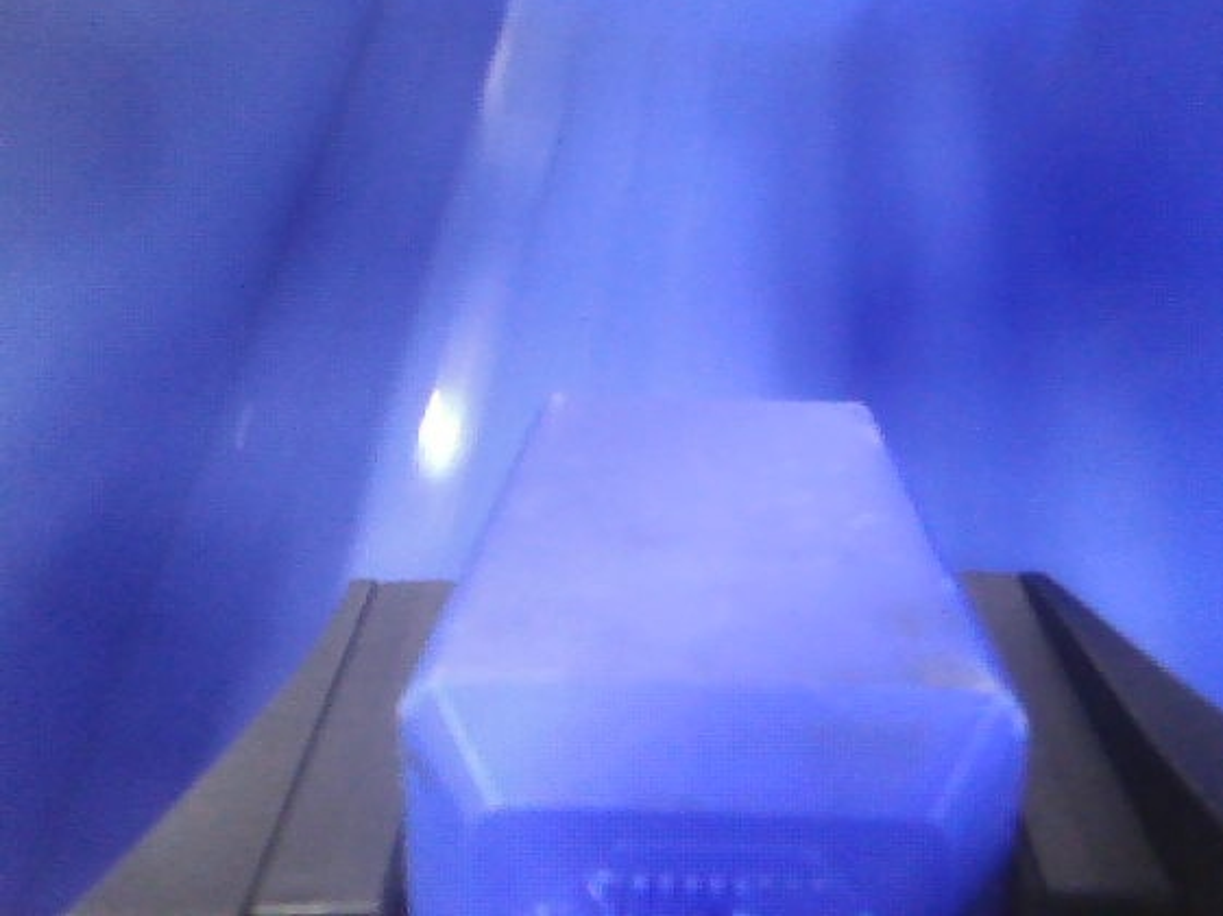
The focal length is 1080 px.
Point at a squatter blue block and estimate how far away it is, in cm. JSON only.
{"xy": [705, 692], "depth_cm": 7.1}
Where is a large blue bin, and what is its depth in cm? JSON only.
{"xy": [1006, 158], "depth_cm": 43.8}
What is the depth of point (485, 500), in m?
0.34
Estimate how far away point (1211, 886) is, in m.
0.07
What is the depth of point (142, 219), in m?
0.31
